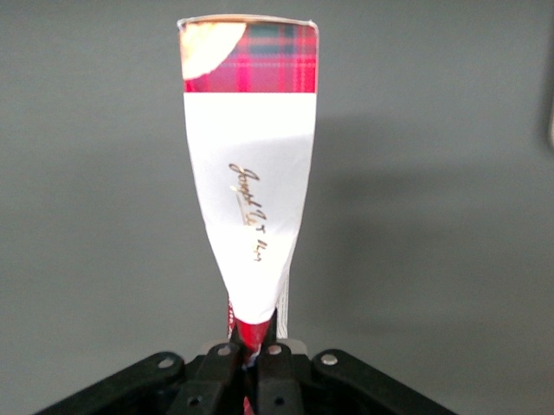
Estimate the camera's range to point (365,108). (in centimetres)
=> Approximately 37.0 cm
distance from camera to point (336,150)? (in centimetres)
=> Approximately 38.3 cm
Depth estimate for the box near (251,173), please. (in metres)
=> Approximately 0.108 m
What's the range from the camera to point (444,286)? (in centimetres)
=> Approximately 42.6 cm
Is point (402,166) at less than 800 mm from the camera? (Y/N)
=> Y
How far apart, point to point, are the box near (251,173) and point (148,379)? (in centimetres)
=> Approximately 7.0 cm
